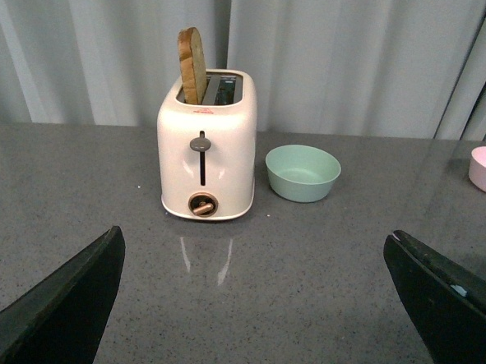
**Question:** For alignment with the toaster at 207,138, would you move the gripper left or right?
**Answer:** Left for the toaster at 207,138.

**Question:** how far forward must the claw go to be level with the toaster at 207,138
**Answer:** Close to 27.9 centimetres.

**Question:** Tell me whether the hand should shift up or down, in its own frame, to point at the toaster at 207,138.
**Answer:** It's down.

